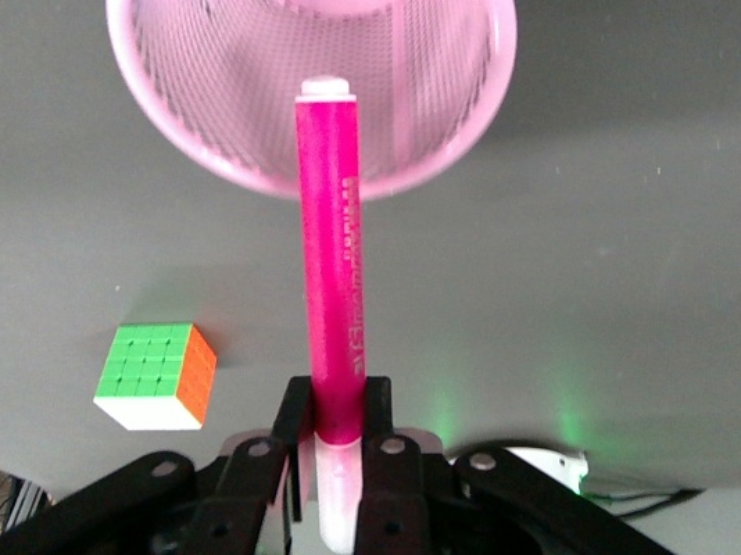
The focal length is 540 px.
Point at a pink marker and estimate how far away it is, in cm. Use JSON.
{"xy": [325, 104], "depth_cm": 12.0}
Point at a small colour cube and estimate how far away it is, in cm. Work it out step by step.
Position in the image: (156, 380)
Edges: (101, 376), (213, 376)
Size in the image = 213 - 101 = 112 px
Physical size ≈ 8.0 cm
Distance = focal length · physical size / size in the image = 540 · 8.0 / 112 = 38.6 cm
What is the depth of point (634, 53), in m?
0.23
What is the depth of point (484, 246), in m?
0.33
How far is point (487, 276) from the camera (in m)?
0.35
